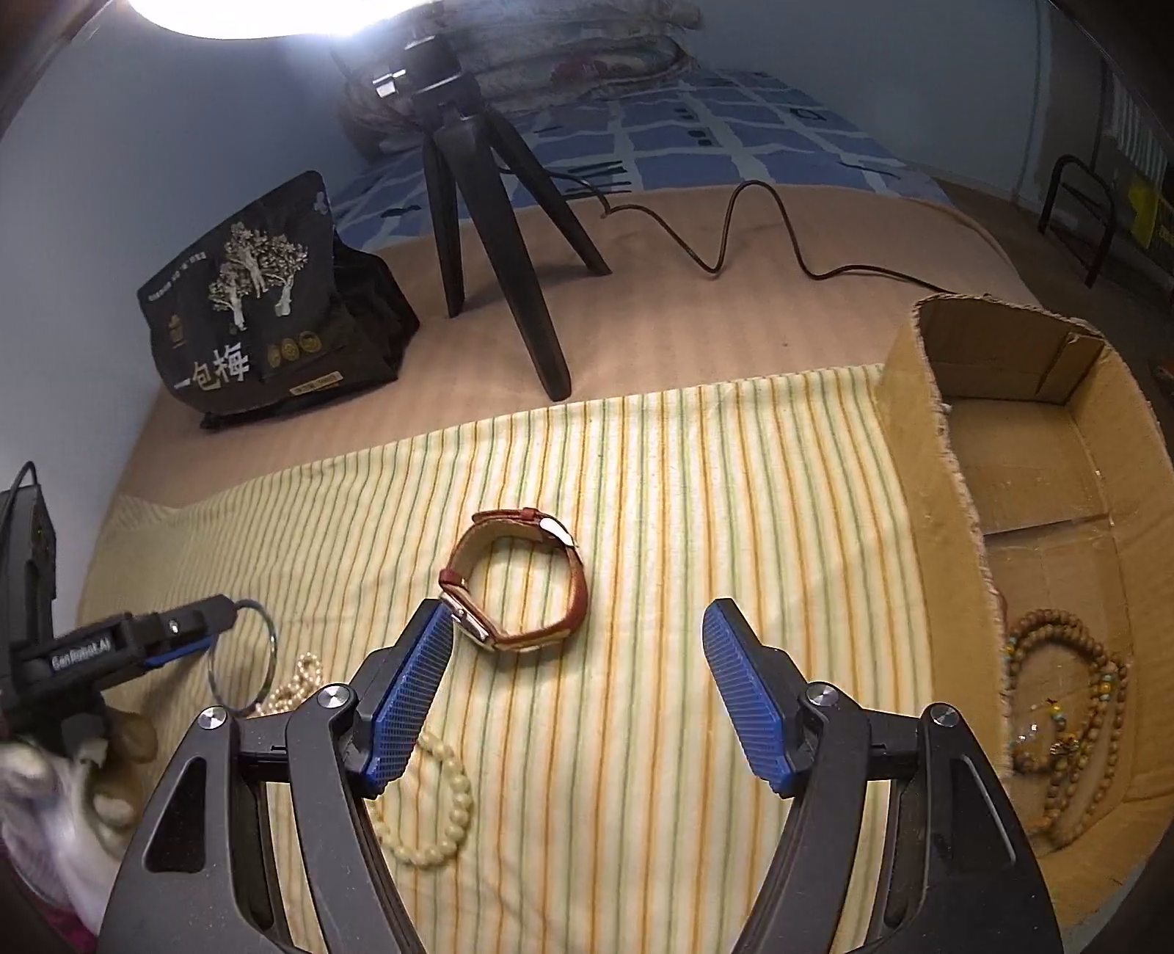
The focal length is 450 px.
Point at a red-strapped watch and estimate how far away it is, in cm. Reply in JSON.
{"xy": [532, 525], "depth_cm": 17.8}
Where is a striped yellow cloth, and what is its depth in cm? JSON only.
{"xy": [625, 826], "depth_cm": 12.7}
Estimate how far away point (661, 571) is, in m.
0.17
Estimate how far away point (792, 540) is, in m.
0.17
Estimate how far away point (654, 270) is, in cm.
28.0
